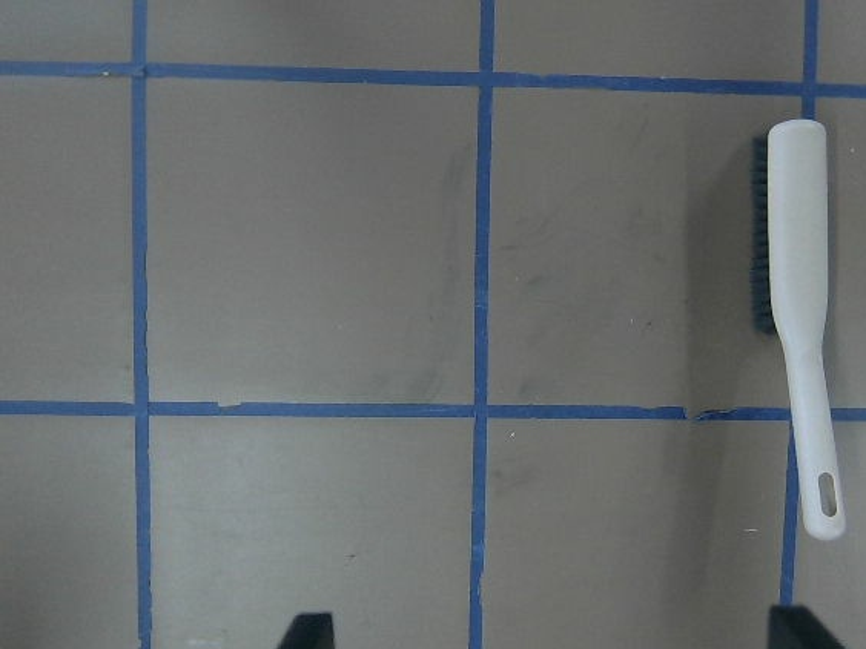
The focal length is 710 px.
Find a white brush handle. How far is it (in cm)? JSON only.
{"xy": [796, 141], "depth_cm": 48.4}
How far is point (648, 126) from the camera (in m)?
0.52
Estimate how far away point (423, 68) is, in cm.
50.8
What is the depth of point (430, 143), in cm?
51.2
